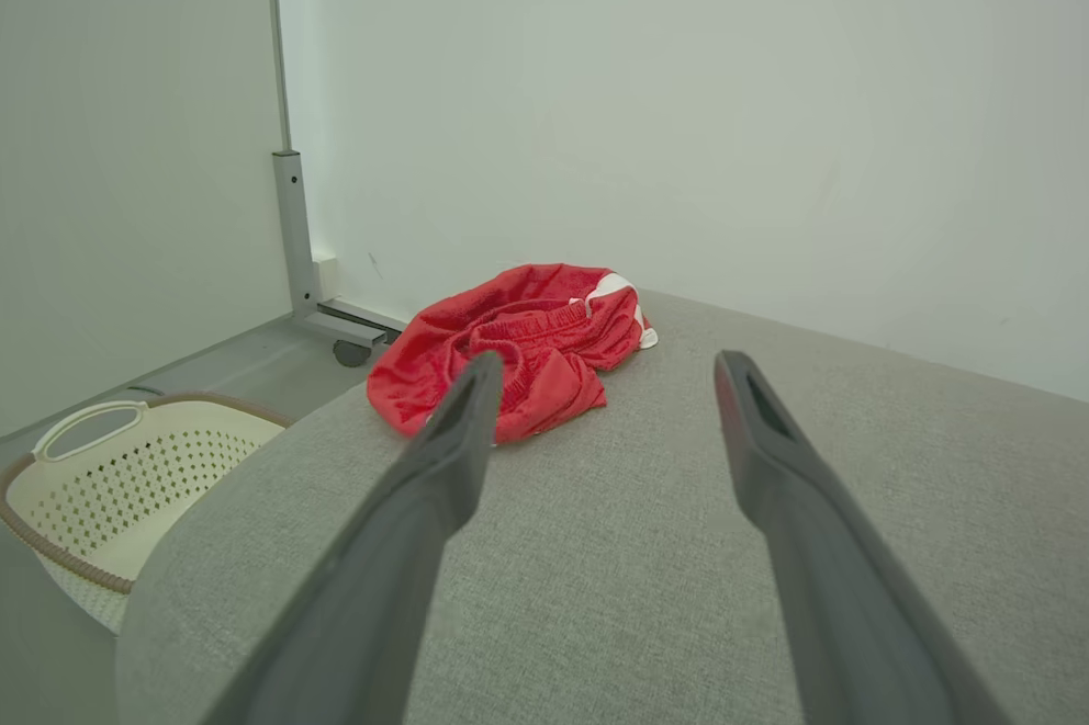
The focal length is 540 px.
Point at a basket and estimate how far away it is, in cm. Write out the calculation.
Location: (109, 485)
Endpoints: (46, 568), (191, 394)
Size in pixels = sqrt((191 - 46)**2 + (568 - 394)**2) = 226 px
Real size ~ 23.9 cm
Distance = focal length * real size / size in pixels = 540 * 23.9 / 226 = 57.1 cm
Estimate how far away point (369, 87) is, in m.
0.88
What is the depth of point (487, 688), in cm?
19.9
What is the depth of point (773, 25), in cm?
63.4
